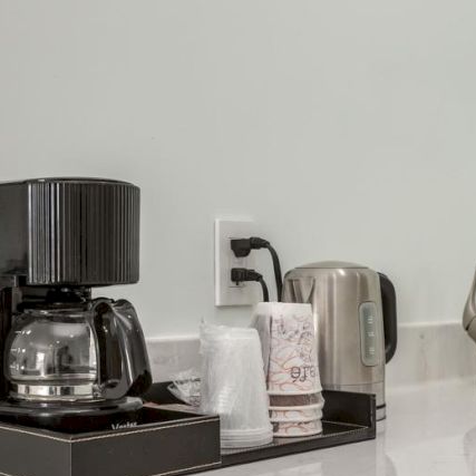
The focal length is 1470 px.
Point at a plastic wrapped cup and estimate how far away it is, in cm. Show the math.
Location: (234, 385)
Endpoints: (222, 326), (249, 446)
Span in pixels = sqrt((249 - 222)**2 + (446 - 326)**2) = 123 px
Actual span ~ 13.5 cm
Distance from the camera = focal length * actual span / span in pixels = 1470 * 13.5 / 123 = 161.3 cm
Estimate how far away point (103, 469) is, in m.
1.44
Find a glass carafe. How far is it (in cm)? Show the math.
Location: (77, 352)
Endpoints: (6, 359), (145, 348)
Span in pixels = sqrt((145 - 6)**2 + (359 - 348)**2) = 139 px
Actual span ~ 14.4 cm
Distance from the camera = focal length * actual span / span in pixels = 1470 * 14.4 / 139 = 152.3 cm
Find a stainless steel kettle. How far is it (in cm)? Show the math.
Location: (349, 323)
Endpoints: (324, 261), (384, 417)
Span in pixels = sqrt((384 - 324)**2 + (417 - 261)**2) = 167 px
Actual span ~ 20.8 cm
Distance from the camera = focal length * actual span / span in pixels = 1470 * 20.8 / 167 = 183.1 cm
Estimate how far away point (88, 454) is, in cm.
142.3
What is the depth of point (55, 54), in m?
1.75
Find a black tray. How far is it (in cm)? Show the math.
Location: (336, 427)
Endpoints: (148, 400), (374, 425)
Span in pixels = sqrt((374 - 148)**2 + (425 - 400)**2) = 227 px
Actual span ~ 26.6 cm
Distance from the camera = focal length * actual span / span in pixels = 1470 * 26.6 / 227 = 172.3 cm
